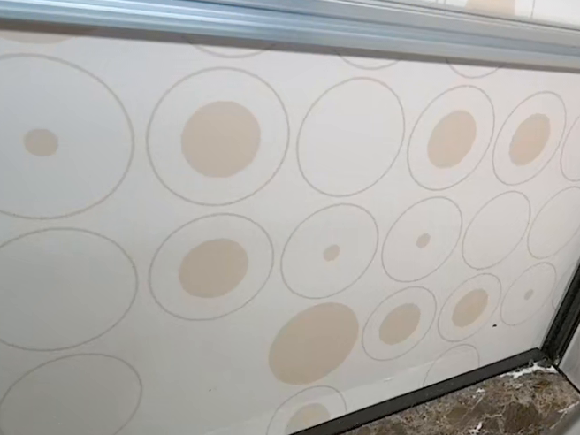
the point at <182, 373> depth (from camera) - 596 mm.
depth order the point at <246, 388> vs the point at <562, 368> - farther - The point at <562, 368>.
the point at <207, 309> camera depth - 572 mm.
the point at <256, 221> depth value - 546 mm.
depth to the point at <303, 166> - 536 mm.
